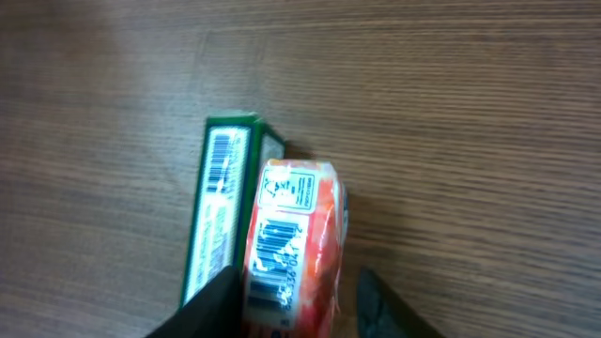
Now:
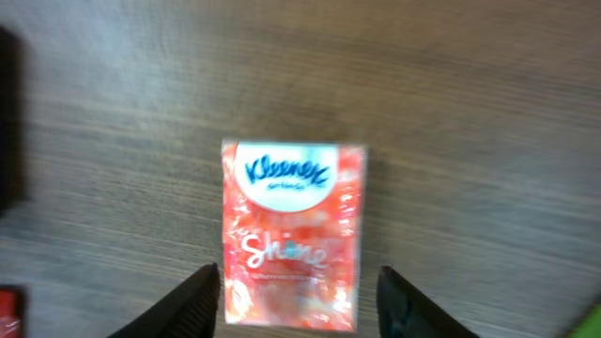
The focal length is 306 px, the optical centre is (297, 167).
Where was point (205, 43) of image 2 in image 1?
[510, 156]
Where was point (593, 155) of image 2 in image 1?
out of view
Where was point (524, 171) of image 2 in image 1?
out of view
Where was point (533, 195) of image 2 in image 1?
out of view
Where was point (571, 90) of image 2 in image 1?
out of view
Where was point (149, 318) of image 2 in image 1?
on the gripper
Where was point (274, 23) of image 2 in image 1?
[594, 134]
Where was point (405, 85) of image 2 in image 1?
out of view
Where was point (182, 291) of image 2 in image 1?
on the gripper
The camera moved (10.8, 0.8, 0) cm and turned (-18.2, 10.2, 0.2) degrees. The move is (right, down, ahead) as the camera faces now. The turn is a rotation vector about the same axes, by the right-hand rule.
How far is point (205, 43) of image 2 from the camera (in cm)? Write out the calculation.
In image 1: (510, 156)
Lens distortion: small
With the camera's turn undone = (510, 156) rotated by (18.2, -10.2, -0.2) degrees = (447, 60)
Parallax in x = 447 - 205 = 242 px
Pixels from centre = 447 - 297 = 150 px
Depth = (focal length · move right - pixels from centre · move ahead) / parallax = (306 · 10.8 - 150 · 0) / 242 = (3304.8 - 0) / 242 = 3304.8 / 242 = 13.7 cm
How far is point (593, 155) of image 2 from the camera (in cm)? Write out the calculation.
In image 1: out of view, so can't triangulate
Depth by eye ≈ 13.2 cm
